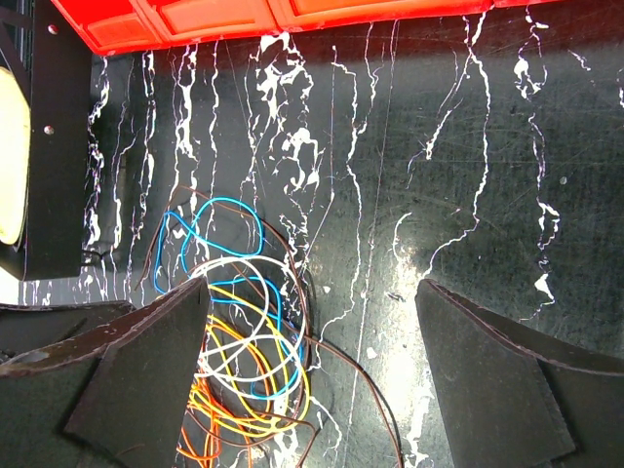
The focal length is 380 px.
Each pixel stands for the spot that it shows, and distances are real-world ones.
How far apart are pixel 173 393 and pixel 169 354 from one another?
13 millimetres

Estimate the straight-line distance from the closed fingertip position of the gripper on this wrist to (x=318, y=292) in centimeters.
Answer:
10.6

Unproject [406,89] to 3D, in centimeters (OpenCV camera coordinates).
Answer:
(5.1, -8.5, 21.6)

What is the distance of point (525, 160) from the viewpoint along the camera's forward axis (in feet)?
0.598

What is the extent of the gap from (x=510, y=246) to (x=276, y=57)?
0.201 metres

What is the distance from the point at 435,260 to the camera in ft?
0.684

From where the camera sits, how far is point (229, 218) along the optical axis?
0.993ft

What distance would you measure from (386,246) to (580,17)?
0.140 m

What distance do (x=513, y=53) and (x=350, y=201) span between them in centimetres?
11.4

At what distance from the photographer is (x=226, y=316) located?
0.307 m

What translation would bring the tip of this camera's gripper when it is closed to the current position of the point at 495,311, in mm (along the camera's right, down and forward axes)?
(92, 18, 42)

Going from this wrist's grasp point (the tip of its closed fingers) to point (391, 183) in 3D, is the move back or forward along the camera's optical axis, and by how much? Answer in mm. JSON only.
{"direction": "forward", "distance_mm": 73}

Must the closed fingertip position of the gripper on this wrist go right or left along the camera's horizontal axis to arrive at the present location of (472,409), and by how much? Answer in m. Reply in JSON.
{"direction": "right", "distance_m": 0.042}

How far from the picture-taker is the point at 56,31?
14.14 inches

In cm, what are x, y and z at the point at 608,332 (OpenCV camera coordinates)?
(12.8, 4.1, 16.4)

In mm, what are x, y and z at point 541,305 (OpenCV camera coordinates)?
(107, 32, 179)

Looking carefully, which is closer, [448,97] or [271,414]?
[448,97]

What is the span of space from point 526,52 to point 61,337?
317 millimetres

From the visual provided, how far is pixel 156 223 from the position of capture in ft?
1.188

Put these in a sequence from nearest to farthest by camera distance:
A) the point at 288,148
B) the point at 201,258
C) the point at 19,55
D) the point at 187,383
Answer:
1. the point at 187,383
2. the point at 288,148
3. the point at 201,258
4. the point at 19,55

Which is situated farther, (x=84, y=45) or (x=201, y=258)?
(x=84, y=45)

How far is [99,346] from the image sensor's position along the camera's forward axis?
0.272ft

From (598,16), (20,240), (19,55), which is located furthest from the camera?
(20,240)

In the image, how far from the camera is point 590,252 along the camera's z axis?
0.168 metres

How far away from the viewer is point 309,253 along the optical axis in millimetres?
258

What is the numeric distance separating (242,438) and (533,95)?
30.2 cm

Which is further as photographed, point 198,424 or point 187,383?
point 198,424
